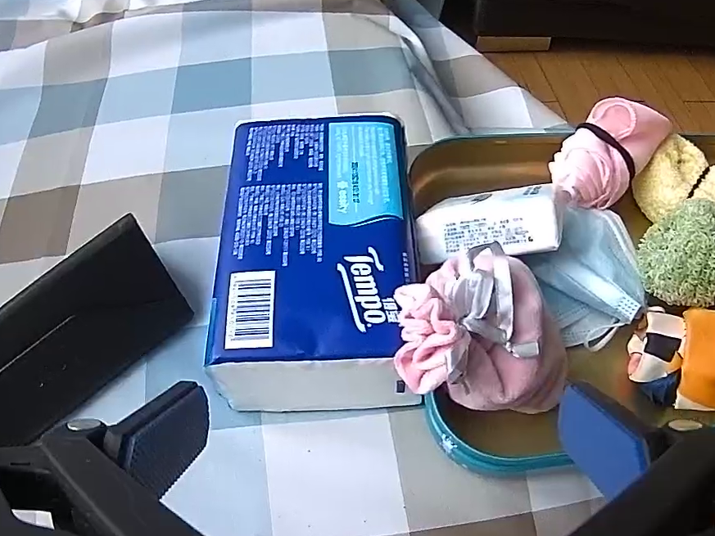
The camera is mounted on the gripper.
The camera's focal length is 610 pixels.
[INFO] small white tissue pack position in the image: (494,222)
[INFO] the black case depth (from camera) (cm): 27.9
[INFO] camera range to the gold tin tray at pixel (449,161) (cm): 37.2
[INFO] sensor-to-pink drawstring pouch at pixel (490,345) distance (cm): 25.3
